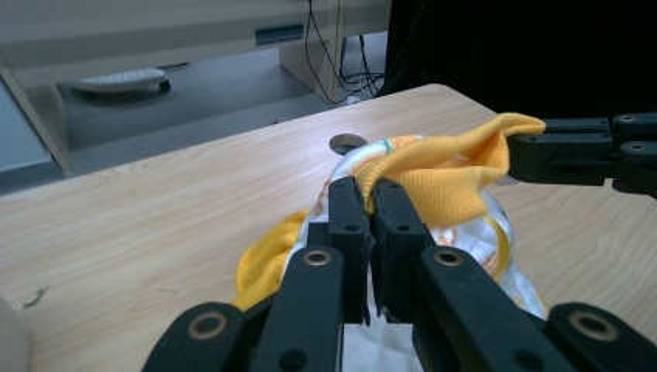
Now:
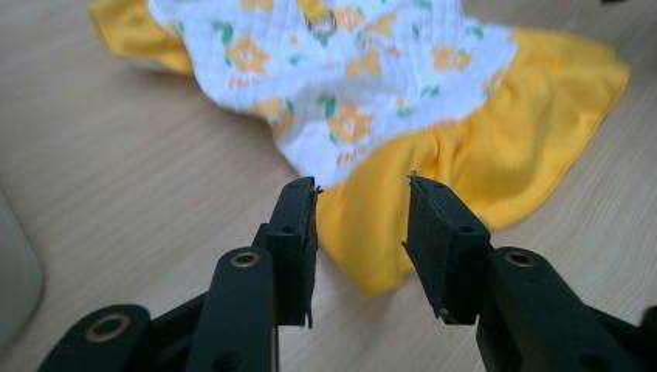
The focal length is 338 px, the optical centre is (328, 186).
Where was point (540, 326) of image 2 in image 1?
on the gripper
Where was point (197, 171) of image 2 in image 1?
out of view
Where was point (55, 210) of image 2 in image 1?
out of view
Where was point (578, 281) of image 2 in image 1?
out of view
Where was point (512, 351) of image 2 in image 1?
on the gripper
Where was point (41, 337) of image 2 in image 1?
out of view
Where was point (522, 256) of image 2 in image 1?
on the gripper
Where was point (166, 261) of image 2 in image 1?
out of view
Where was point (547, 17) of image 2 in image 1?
out of view
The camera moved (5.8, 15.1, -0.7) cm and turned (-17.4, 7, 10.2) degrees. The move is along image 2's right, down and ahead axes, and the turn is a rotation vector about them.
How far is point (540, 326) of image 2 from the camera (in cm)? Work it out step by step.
In image 1: it moves with the camera, so can't triangulate
Depth: about 5.3 cm
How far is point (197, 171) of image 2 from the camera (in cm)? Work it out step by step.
In image 1: out of view, so can't triangulate
Depth: about 20.5 cm
